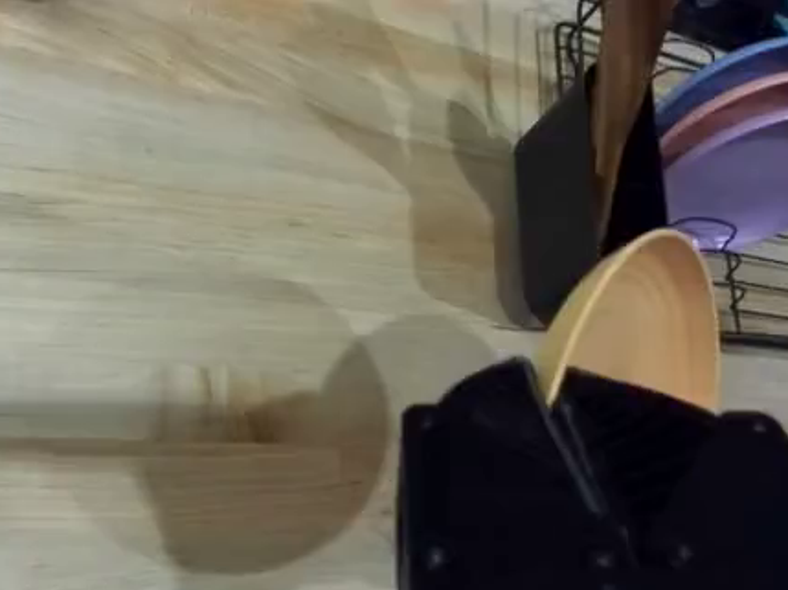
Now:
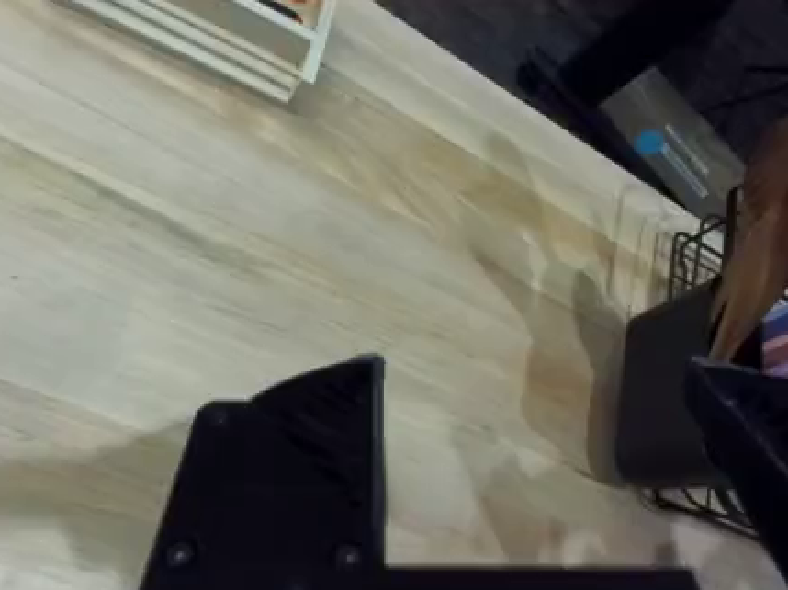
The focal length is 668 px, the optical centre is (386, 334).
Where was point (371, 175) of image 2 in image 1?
[163, 54]
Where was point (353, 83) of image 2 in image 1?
out of view
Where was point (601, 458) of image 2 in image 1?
[515, 306]
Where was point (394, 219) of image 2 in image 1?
[206, 101]
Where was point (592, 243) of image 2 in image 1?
[460, 64]
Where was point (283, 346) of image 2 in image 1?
[108, 290]
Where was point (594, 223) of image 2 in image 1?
[457, 39]
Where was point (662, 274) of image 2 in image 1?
[550, 78]
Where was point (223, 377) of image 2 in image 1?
[42, 347]
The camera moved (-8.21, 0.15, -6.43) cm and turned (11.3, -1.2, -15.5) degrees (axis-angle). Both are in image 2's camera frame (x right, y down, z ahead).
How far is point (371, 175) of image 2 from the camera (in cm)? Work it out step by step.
Match in image 1: (163, 54)
Lens distortion: small
Corrected for the turn = (163, 54) rotated by (-11.3, 1.2, 15.5) degrees = (252, 156)
Shift in x = 252 - 371 = -119 px
Pixels from centre = 252 - 386 = -134 px
Depth = (focal length × move right - pixels from centre × move ahead) / shift = (668 × (-8.21) - (-134) × (-6.43)) / (-119) = (-5484.28 - 861.62) / (-119) = -6345.9 / (-119) = 53.3 cm
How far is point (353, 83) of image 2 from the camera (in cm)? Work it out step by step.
Match in image 1: out of view, so can't triangulate
Depth by eye ≈ 55.0 cm
